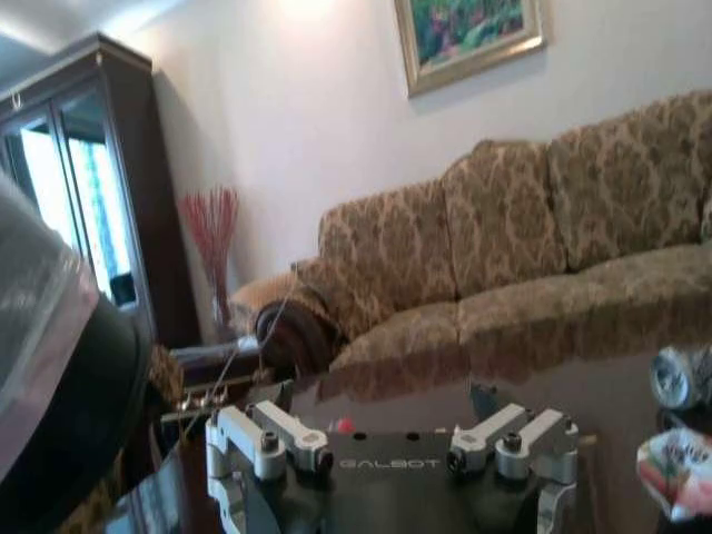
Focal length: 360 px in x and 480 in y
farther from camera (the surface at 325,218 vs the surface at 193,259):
surface at 193,259
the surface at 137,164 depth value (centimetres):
240
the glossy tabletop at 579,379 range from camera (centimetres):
60
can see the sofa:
Yes
